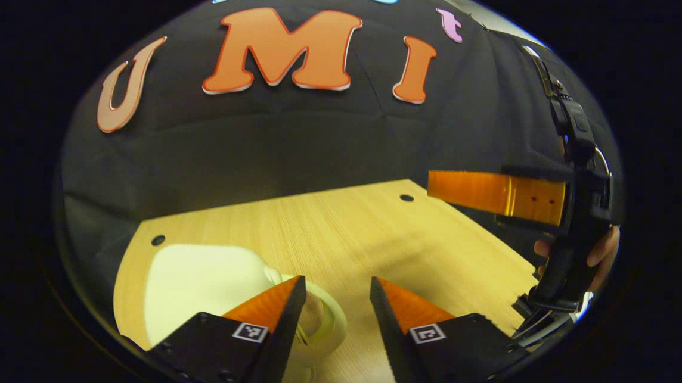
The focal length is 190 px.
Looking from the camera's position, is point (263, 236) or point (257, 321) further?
point (263, 236)

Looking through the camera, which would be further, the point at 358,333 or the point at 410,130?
the point at 410,130

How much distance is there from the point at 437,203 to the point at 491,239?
0.256 metres

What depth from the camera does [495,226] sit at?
831 millimetres

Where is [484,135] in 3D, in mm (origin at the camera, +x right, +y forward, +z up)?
(625, 628, 291)

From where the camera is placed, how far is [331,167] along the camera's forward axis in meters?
0.629

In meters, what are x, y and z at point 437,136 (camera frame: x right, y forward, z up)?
(0.391, 0.679, 0.261)

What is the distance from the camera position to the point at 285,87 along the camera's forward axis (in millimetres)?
411

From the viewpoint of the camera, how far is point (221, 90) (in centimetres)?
33.4

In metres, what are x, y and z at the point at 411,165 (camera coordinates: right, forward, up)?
(0.288, 0.744, 0.125)

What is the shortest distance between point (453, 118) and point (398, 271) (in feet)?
2.288

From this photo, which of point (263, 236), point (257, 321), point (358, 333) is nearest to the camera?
point (257, 321)

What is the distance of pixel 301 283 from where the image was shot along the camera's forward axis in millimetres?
133

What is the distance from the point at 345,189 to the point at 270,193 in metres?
0.268

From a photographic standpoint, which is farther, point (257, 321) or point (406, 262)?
point (406, 262)

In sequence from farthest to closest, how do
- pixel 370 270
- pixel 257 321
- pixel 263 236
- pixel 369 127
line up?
1. pixel 369 127
2. pixel 263 236
3. pixel 370 270
4. pixel 257 321

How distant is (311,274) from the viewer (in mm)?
353

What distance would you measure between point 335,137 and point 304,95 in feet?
0.583

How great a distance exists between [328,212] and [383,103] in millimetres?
432

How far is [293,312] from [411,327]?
0.231ft

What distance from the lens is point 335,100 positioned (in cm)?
49.2

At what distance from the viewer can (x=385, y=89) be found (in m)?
0.518

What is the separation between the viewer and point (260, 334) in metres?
0.055
